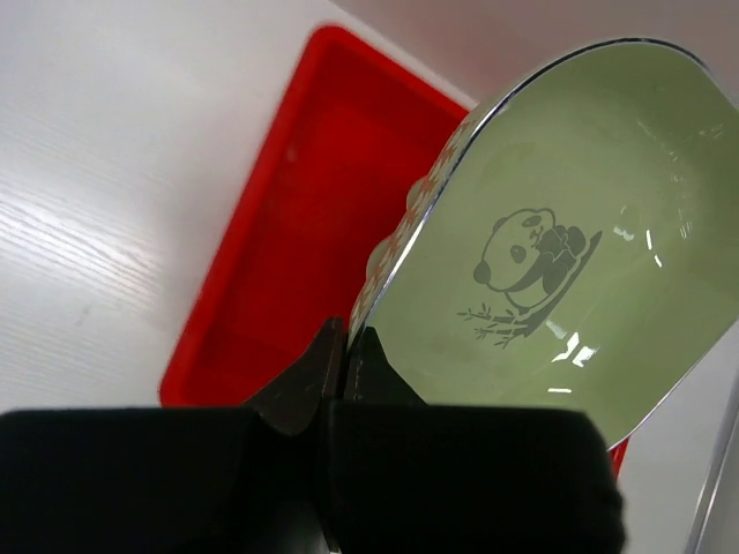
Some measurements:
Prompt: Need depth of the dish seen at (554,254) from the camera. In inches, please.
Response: 7.8 in.

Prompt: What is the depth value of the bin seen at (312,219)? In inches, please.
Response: 15.3 in.

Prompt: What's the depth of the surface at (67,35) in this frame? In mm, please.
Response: 316 mm.

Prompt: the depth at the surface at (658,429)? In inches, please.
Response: 23.0 in.

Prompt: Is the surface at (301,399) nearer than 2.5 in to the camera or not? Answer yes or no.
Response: No.

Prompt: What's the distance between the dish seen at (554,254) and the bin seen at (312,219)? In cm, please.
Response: 23.4 cm.

